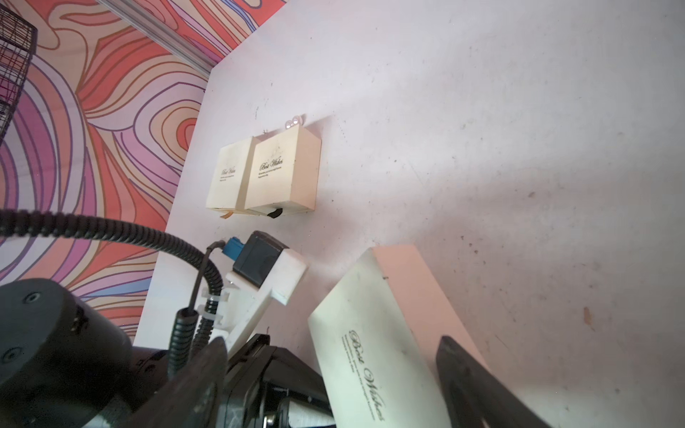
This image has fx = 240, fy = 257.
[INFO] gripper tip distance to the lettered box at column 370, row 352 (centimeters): 3
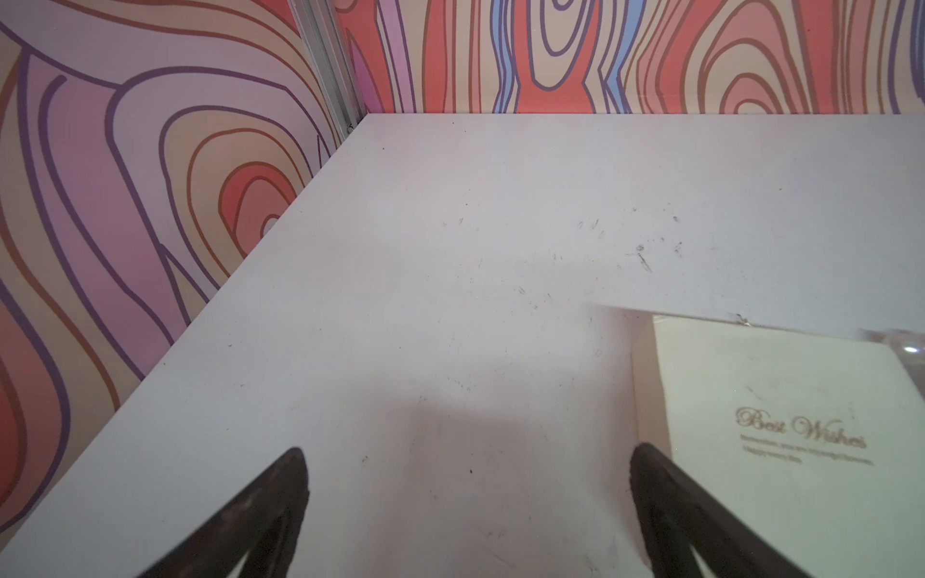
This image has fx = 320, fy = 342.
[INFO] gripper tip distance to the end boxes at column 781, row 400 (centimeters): 13
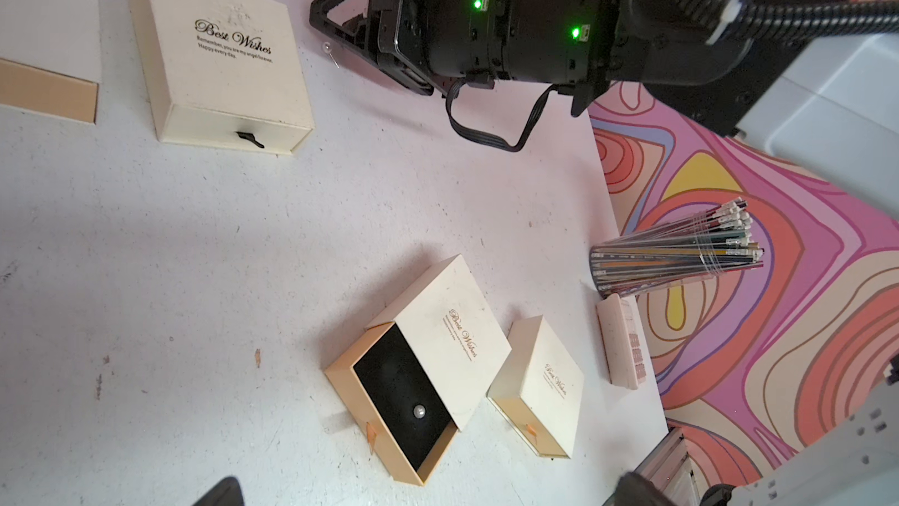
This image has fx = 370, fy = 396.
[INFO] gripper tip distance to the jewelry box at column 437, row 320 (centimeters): 18
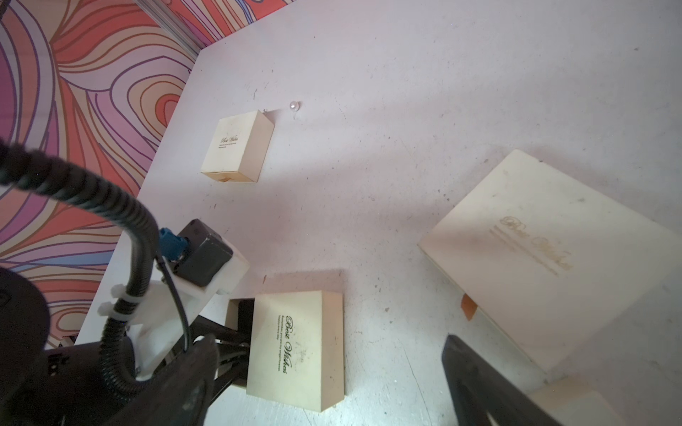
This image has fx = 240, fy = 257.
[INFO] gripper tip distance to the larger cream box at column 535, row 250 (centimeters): 14
